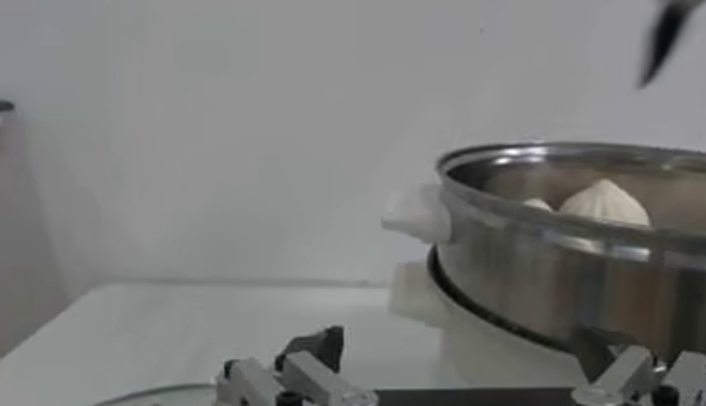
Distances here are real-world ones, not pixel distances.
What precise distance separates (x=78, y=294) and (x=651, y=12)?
79.7 centimetres

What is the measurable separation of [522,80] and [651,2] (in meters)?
0.174

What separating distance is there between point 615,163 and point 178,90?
0.499m

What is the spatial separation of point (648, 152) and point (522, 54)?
0.233m

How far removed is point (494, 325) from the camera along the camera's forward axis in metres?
0.309

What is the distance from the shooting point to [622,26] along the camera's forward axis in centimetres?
63.1

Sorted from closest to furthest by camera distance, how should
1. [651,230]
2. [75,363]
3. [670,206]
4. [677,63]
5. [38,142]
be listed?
[651,230], [670,206], [75,363], [677,63], [38,142]

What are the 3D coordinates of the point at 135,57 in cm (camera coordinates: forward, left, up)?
(69.5, 24.9, 16.8)

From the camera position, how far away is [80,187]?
744 millimetres

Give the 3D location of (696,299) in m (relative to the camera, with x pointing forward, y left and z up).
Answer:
(0.245, -0.160, -0.045)

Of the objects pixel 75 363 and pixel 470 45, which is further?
pixel 470 45

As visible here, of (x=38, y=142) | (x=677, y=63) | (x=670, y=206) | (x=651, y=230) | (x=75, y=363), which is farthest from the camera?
(x=38, y=142)

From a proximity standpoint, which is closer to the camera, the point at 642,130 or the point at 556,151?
the point at 556,151

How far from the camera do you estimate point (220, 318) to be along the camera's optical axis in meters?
0.660

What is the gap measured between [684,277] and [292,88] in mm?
525

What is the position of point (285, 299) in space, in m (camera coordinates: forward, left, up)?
(0.703, 0.079, -0.117)

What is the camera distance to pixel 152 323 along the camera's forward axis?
2.131 feet

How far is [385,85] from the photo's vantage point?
67.7 centimetres

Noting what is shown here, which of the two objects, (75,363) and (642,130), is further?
(642,130)

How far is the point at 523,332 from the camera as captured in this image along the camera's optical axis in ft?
0.976

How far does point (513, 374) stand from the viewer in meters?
0.316

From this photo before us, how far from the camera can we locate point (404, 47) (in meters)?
0.663

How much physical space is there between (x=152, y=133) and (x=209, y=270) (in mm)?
183
